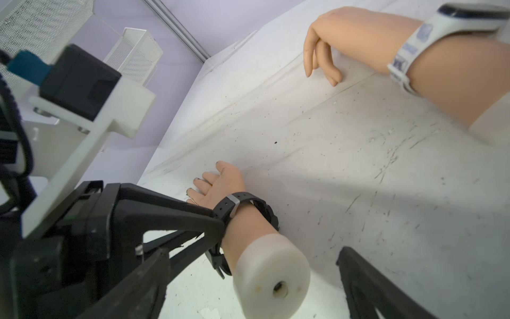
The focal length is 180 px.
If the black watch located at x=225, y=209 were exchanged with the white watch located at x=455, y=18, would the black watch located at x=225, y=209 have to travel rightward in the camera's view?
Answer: yes
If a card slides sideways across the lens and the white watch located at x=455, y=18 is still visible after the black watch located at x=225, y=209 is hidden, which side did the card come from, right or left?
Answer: left
